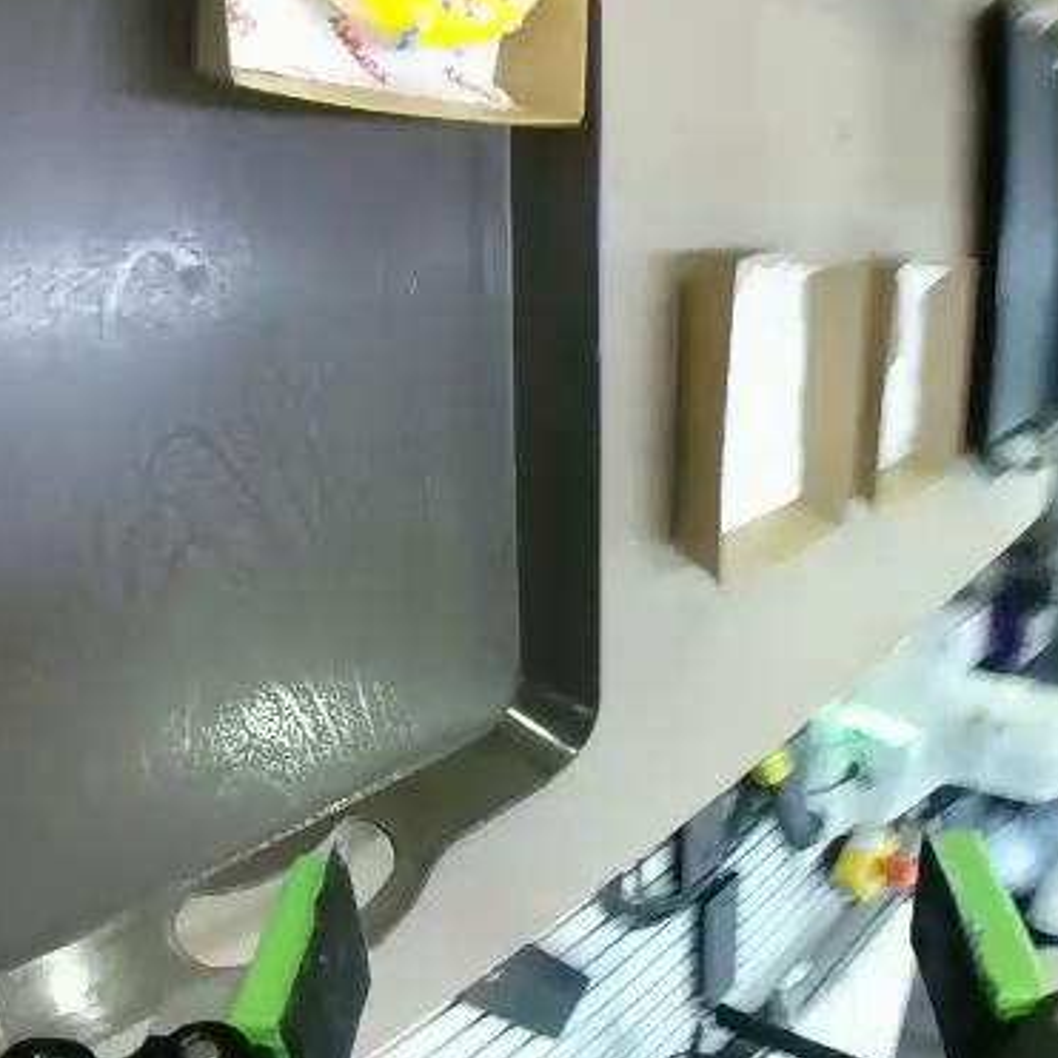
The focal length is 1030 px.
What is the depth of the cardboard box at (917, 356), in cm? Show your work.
Physical size ≈ 15.1 cm
Edge pixels: (910, 490), (923, 263)
Apparent size = √((923 − 910)² + (490 − 263)²) = 227 px
Distance from the camera = focal length × physical size ÷ apparent size = 1030 × 15.1 ÷ 227 = 68.5 cm
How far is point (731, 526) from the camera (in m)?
0.507
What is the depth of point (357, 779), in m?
0.336
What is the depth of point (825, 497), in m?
0.560
